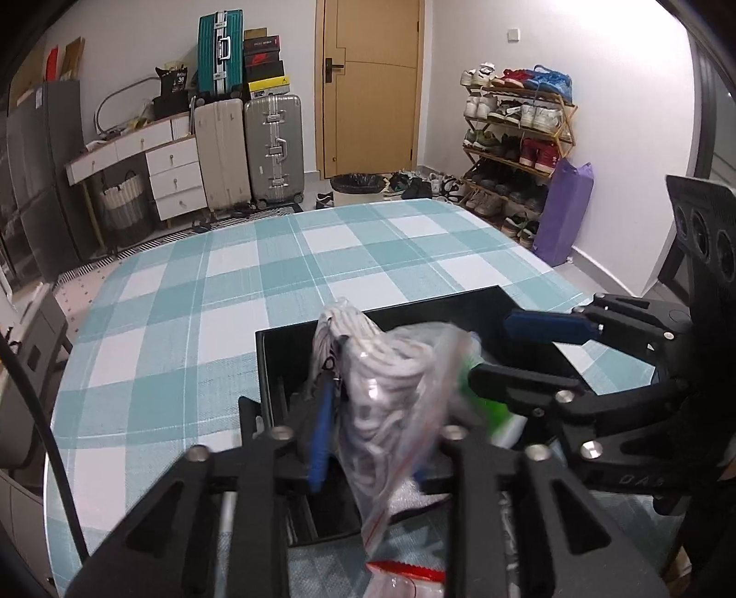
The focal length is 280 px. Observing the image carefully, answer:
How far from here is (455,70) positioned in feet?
5.140

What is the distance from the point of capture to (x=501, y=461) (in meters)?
0.067

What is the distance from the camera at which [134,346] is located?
0.746 ft

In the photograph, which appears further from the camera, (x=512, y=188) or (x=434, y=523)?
(x=512, y=188)

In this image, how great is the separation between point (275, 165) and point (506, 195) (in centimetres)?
138.2

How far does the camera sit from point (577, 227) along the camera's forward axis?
114.7 centimetres

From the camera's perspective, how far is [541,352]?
16.3 cm

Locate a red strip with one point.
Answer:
[405,571]

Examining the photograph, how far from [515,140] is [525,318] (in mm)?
1628

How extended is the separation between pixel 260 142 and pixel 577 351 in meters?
1.788

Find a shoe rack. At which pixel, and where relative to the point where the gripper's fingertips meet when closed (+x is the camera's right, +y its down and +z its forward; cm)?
(515, 138), offset (84.8, -98.5, 110.4)

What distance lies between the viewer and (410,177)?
1963 millimetres

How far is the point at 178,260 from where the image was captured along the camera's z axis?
36.2 cm

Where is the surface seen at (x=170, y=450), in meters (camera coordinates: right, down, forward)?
(-0.148, 0.109, 0.155)

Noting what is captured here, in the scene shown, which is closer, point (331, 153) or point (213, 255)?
point (213, 255)

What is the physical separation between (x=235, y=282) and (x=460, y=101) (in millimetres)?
2257

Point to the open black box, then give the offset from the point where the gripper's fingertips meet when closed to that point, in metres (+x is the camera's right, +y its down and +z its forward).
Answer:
(414, 306), offset (0.032, -0.034, 0.052)

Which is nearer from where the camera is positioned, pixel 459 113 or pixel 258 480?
pixel 258 480

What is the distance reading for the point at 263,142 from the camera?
1.416m

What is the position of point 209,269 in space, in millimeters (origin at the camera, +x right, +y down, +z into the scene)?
(-215, -50, 342)
